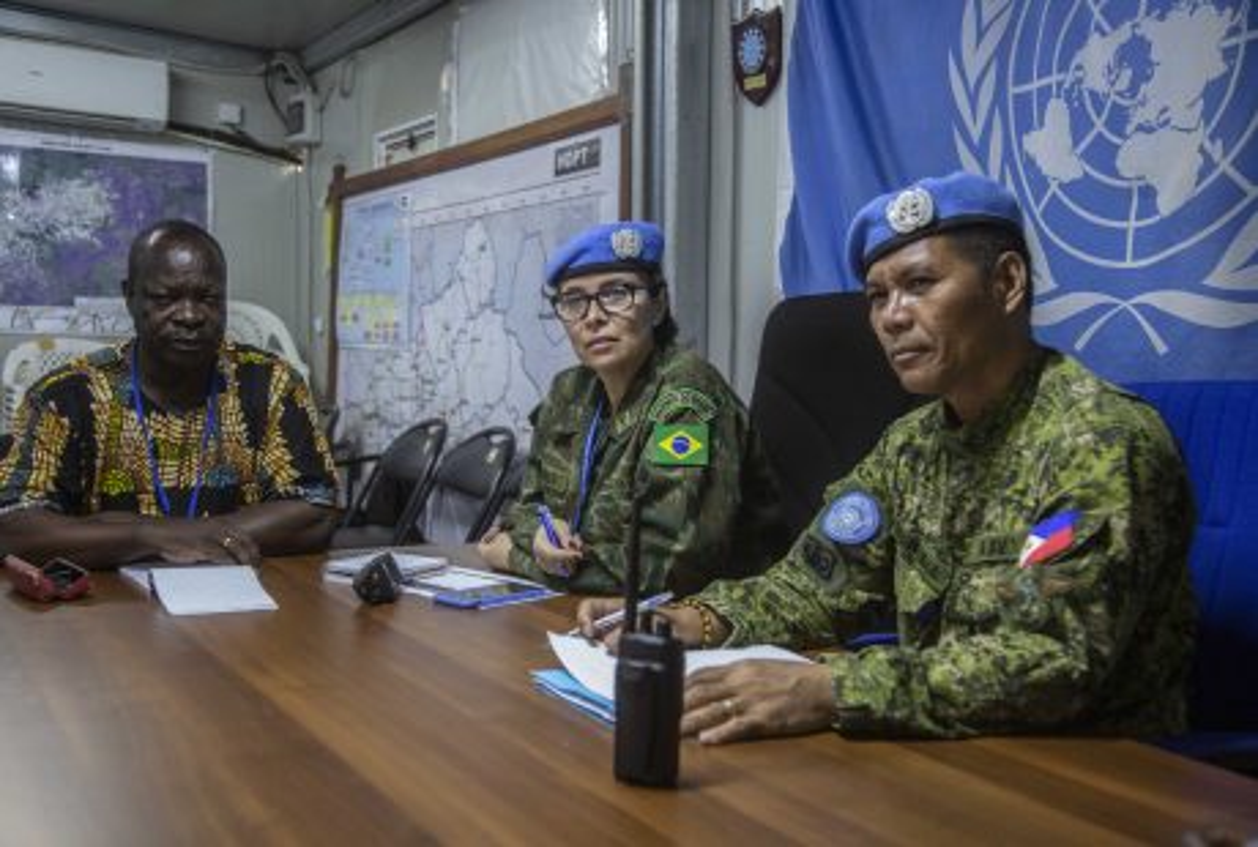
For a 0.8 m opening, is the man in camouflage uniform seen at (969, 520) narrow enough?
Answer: Yes
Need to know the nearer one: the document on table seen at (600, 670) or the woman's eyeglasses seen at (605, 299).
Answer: document on table
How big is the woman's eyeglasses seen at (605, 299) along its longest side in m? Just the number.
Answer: 0.15
